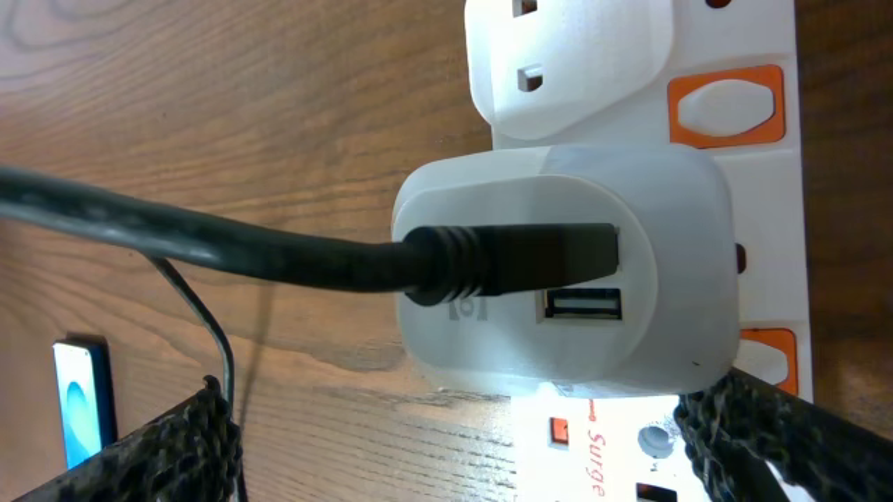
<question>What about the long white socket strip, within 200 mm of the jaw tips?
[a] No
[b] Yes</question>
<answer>b</answer>
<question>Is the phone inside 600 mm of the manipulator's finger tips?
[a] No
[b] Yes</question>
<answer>b</answer>
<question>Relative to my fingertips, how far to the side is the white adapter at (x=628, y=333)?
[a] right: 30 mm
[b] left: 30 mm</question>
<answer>a</answer>
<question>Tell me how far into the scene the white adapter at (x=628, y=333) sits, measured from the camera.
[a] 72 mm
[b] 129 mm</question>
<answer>a</answer>
